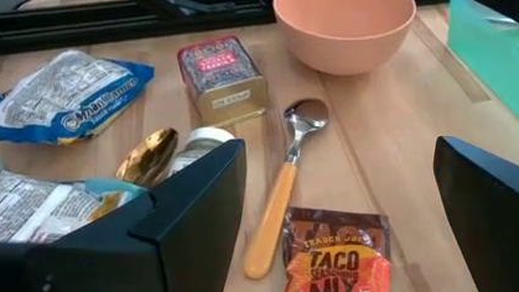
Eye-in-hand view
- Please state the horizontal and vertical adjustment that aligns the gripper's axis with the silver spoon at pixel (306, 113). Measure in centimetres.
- 1.7 cm to the left, 10.2 cm down
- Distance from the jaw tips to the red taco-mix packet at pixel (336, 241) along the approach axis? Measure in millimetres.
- 139 mm
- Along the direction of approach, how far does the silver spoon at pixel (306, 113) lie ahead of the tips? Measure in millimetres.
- 265 mm
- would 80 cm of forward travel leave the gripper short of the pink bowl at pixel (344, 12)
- no
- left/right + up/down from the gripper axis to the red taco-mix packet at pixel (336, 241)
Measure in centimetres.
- 0.7 cm to the right, 14.9 cm down
